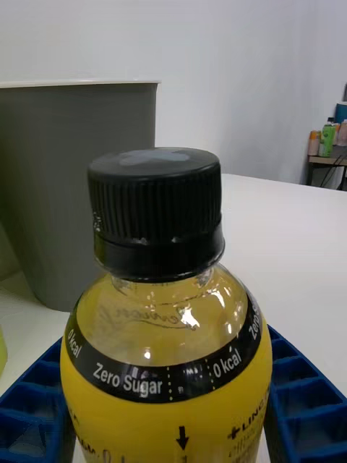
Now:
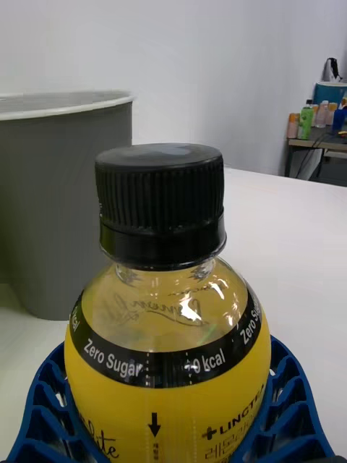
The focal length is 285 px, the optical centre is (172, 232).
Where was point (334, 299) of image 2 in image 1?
out of view
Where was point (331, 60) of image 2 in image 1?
out of view
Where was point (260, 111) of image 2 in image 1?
[281, 125]
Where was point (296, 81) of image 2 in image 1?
[317, 98]
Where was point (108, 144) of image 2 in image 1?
[129, 123]
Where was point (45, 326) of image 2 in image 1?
[55, 317]
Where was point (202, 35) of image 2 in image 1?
[225, 46]
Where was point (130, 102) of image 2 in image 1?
[155, 84]
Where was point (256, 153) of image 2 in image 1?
[276, 168]
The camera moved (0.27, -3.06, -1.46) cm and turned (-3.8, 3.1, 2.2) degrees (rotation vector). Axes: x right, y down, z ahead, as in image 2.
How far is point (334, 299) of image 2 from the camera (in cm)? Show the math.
Match in image 1: out of view, so can't triangulate
Estimated depth ≈ 33.7 cm
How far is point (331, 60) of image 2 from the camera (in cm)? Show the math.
Match in image 1: out of view, so can't triangulate
Estimated depth ≈ 189.6 cm
